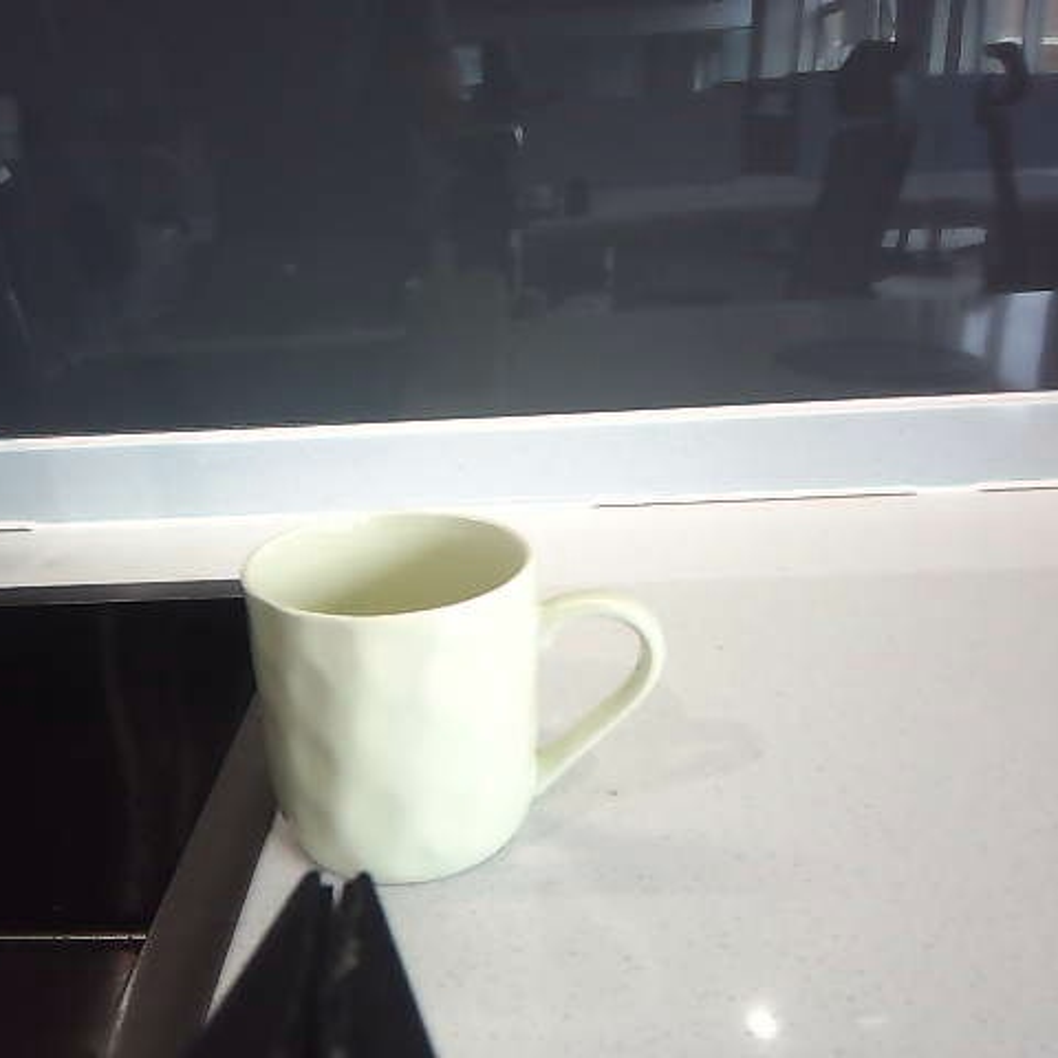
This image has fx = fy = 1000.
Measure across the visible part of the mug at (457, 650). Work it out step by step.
Real span ≈ 10.3 cm
Opposite edges: (438, 515), (487, 855)
Span in pixels = sqrt((487 - 438)^2 + (855 - 515)^2) = 344 px
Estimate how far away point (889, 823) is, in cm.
31.5
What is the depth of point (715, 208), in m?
0.578
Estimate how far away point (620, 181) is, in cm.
57.4
